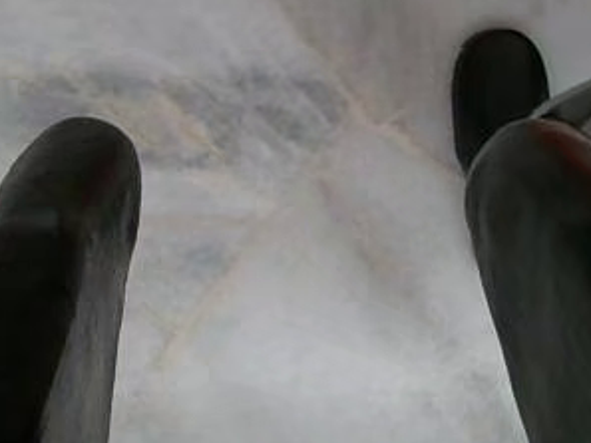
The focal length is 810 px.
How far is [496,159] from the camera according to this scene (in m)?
0.10

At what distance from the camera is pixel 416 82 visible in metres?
0.63

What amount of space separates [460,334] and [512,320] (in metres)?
0.60

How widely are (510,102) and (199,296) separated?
0.979 feet

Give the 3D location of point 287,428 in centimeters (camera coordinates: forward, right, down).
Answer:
(72.1, -0.8, 17.9)

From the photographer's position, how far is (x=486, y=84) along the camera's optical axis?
600 millimetres

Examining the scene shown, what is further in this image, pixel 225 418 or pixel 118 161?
pixel 225 418

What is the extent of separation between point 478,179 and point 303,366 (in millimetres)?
611

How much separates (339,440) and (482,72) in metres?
0.34

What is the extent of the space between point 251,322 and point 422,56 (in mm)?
263

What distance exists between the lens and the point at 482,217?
0.10m

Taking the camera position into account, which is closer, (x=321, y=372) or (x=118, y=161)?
(x=118, y=161)

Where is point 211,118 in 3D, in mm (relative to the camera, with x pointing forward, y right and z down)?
(646, -68, -83)

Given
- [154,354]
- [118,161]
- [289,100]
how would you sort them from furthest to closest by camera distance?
1. [154,354]
2. [289,100]
3. [118,161]

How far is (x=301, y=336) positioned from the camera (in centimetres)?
69.5

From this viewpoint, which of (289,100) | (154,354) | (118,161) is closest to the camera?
(118,161)

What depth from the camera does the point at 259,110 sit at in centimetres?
64.1

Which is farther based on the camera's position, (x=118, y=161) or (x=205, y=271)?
(x=205, y=271)

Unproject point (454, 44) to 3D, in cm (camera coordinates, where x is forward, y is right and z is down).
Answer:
(61.6, 12.1, -13.5)

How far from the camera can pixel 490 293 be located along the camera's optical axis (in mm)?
101

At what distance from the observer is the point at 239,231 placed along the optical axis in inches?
26.44

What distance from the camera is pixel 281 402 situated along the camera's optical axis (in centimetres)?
71.4

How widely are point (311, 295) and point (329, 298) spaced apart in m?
0.01
